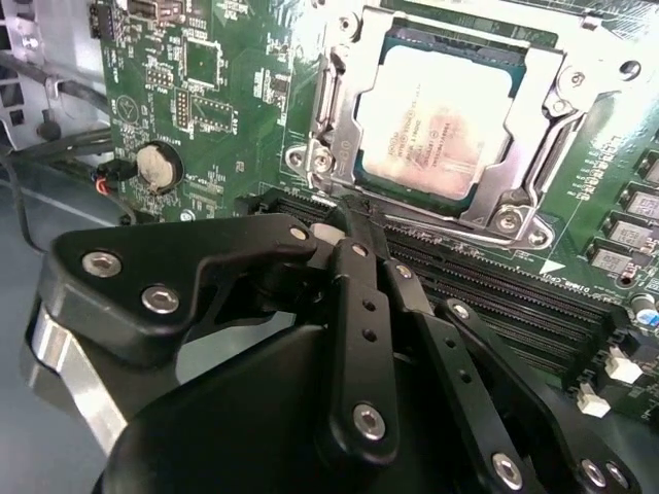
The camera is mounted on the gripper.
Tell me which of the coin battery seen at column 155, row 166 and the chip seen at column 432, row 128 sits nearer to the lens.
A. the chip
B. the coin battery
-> A
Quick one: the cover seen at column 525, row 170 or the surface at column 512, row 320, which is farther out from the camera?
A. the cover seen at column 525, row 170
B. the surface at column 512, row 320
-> B
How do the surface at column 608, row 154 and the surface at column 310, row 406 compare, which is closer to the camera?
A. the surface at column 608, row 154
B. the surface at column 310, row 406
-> B
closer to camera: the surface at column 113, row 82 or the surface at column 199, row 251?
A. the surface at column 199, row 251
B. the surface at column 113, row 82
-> A
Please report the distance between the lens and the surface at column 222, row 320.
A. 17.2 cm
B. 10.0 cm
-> B
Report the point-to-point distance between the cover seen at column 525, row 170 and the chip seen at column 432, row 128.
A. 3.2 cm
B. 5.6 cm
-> A
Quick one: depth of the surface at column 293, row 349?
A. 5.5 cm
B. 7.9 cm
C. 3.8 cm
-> B
